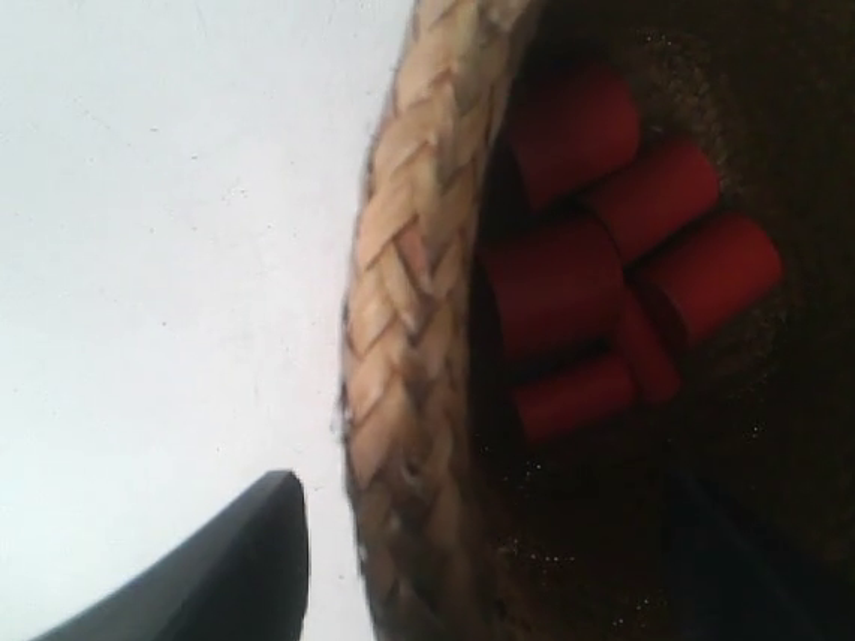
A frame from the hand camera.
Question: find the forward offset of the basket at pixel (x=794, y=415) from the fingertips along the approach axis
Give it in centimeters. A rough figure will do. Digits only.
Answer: 19

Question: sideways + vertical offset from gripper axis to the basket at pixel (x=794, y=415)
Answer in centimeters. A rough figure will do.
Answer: right 14, down 8

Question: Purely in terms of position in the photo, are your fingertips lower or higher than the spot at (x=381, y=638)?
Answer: higher

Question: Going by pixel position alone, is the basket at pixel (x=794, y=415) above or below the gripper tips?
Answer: above

